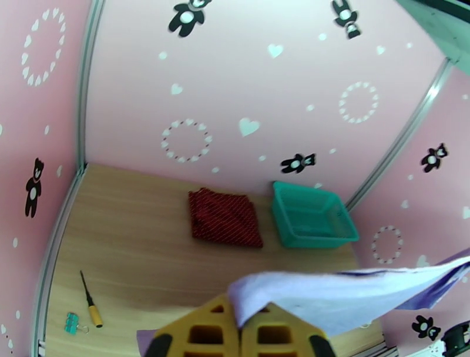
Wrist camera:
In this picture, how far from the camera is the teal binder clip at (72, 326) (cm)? 37.8cm
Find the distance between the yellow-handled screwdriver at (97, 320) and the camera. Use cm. 41.9cm
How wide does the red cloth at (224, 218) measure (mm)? 229mm
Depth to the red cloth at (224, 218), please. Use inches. 30.8in
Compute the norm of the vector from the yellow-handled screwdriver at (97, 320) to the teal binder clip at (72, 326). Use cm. 7.0cm
